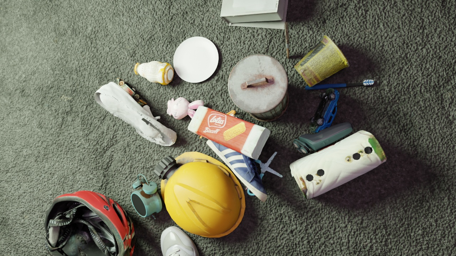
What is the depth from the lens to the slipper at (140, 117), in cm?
90.1
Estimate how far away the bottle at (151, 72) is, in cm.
93.6
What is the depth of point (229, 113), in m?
0.878
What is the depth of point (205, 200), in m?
0.773
